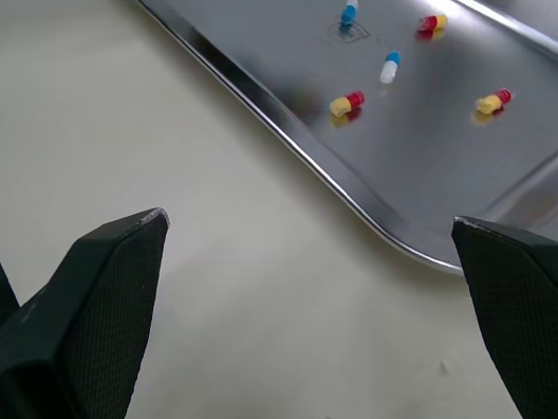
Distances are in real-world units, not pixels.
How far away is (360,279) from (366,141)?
2.77 inches

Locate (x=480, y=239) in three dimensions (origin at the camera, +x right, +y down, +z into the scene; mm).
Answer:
(44, 7, 90)

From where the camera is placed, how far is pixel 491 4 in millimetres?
254

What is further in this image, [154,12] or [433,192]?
[154,12]

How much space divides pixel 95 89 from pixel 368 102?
0.139 metres

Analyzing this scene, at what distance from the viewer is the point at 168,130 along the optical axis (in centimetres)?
19.4

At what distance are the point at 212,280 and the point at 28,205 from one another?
86mm

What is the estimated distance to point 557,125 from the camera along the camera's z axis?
0.202m

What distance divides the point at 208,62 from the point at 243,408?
0.140m

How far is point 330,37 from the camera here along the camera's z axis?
0.778ft

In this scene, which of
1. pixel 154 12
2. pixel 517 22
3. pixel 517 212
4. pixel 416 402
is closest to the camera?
pixel 416 402

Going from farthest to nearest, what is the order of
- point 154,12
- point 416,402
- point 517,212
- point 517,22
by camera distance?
point 517,22
point 154,12
point 517,212
point 416,402

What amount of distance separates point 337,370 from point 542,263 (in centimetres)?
8.4

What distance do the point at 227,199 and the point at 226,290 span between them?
1.58 inches

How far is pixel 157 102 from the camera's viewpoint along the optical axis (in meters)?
0.204

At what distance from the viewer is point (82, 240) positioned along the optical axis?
7.6 centimetres

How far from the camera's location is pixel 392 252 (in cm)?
16.1

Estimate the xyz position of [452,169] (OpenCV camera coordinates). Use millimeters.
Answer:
(78, -18, 185)

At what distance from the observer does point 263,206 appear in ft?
0.563

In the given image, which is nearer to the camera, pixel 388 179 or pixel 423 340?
pixel 423 340

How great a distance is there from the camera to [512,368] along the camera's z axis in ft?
0.254

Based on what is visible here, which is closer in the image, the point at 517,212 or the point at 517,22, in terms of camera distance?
the point at 517,212

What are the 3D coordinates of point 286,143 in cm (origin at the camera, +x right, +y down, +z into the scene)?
(0.3, -2.6, 16.0)
